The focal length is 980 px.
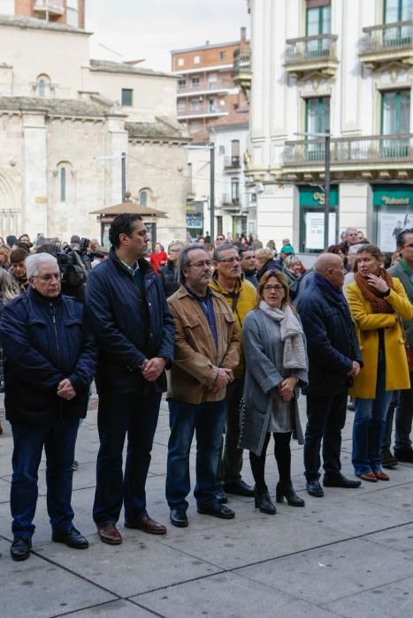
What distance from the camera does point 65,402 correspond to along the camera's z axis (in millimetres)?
6449

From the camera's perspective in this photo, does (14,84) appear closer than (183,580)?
No

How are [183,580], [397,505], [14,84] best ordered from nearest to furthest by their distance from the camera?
[183,580], [397,505], [14,84]

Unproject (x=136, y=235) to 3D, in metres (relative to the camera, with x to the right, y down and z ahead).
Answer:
(-0.48, -0.51, 6.75)

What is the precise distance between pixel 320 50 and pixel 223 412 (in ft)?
95.4

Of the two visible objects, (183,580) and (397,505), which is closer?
(183,580)

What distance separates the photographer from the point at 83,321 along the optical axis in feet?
21.6

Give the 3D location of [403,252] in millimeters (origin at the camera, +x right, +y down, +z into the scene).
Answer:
(1836, -531, 9133)

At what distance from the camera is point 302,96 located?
35.6 metres

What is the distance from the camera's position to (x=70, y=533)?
6.58 m

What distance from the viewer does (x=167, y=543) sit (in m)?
6.70

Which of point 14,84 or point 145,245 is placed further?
point 14,84

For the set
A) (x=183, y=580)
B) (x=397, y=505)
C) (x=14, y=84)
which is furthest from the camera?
(x=14, y=84)

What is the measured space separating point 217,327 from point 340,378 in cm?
131

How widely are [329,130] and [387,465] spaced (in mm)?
26668

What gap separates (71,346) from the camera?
21.2 ft

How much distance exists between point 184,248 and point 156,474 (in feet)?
7.52

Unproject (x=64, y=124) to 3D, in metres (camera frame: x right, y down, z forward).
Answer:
(-7.88, -10.21, 54.31)

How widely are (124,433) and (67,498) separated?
1.90 ft

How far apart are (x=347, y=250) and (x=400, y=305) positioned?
4.76 meters

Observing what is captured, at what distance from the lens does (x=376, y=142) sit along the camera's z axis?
33.7 m

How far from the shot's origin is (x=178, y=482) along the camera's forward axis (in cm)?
718

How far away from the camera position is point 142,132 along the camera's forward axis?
58.3 meters
